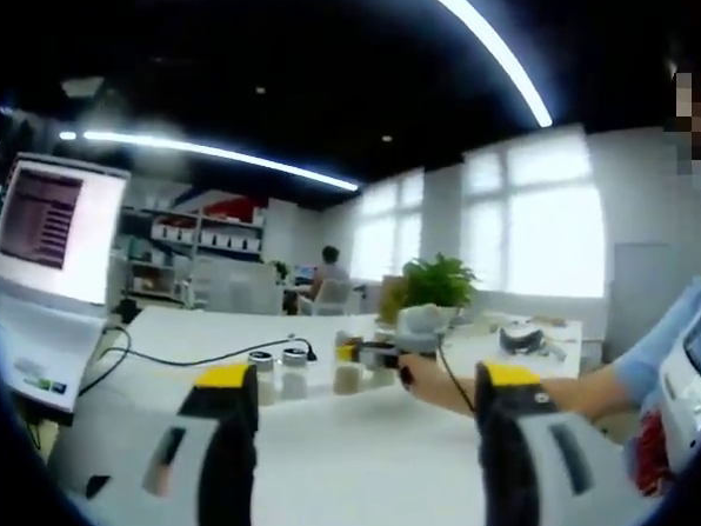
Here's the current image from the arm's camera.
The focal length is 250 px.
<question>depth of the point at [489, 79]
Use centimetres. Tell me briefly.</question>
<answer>Seen from the camera, the point at [489, 79] lies at a depth of 156.0cm.</answer>
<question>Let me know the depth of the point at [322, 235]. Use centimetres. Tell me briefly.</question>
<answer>Seen from the camera, the point at [322, 235] lies at a depth of 594.6cm.</answer>
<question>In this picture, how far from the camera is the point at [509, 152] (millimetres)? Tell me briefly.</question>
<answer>The camera sees the point at [509, 152] at a depth of 2209mm.</answer>
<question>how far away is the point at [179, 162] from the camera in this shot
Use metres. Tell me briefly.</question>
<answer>The distance between the lens and the point at [179, 162] is 3.984m.</answer>
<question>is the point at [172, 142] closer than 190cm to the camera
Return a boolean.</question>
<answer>false</answer>
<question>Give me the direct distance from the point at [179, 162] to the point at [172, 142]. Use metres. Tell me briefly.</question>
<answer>As the crow flies, the point at [179, 162] to the point at [172, 142] is 1.805m.</answer>
